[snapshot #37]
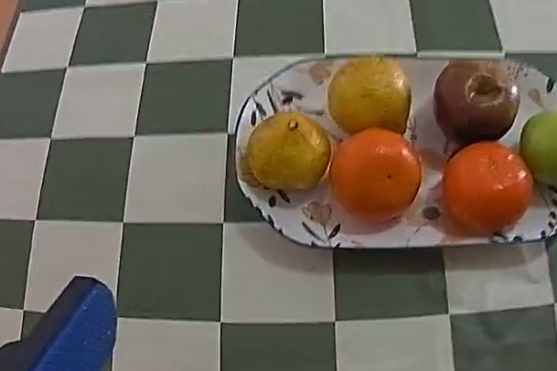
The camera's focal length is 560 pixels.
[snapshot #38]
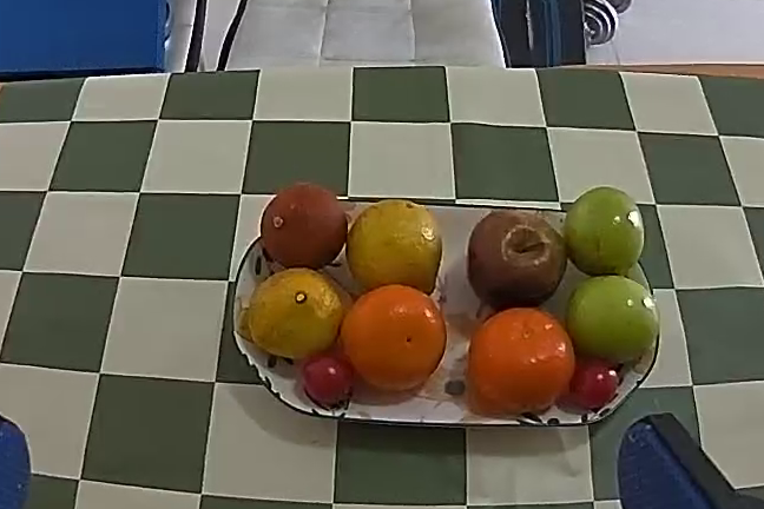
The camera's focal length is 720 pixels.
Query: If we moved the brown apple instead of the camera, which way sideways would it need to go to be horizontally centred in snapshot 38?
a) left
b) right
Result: a)
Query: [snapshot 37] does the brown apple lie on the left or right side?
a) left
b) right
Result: b)
